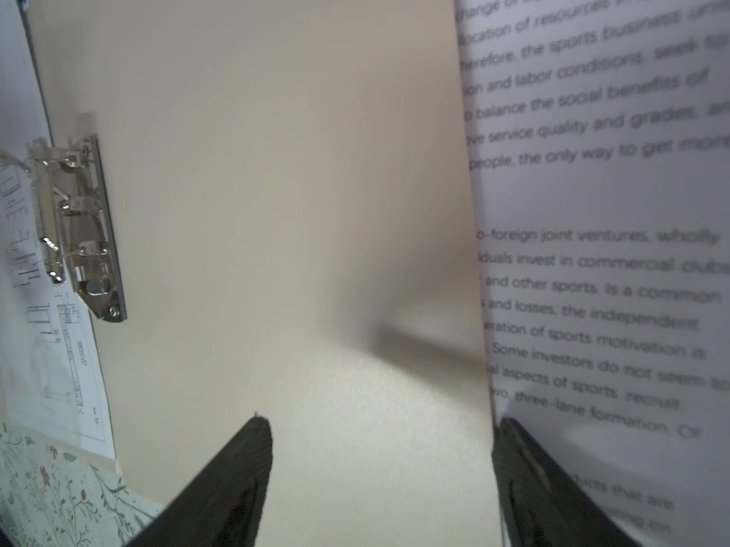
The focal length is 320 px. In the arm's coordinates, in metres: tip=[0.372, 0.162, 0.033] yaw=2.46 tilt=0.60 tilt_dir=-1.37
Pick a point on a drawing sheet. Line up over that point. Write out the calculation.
Drawing sheet: at (53, 388)
Going straight down, the gripper lands at: (405, 402)
Error right in the image ~ -0.310 m
Error up in the image ~ -0.066 m, ignoring height (the point only appears above the landing spot because of the viewpoint)
Image right, in the arm's axes = (cos(yaw), sin(yaw)) = (cos(2.46), sin(2.46)) = (-0.777, 0.630)
Image up, in the arm's axes = (-sin(yaw), cos(yaw)) = (-0.630, -0.777)
Move = error right * image right + error up * image up = -0.310 * (-0.777, 0.630) + (-0.066) * (-0.630, -0.777) = (0.282, -0.144) m
Goal = tip + move = (0.372, 0.162) + (0.282, -0.144) = (0.654, 0.018) m
Distance to move = sqrt(0.282**2 + (-0.144)**2) = 0.317 m
Lined up already (within 0.02 m)? 0.317 >= 0.02, so no
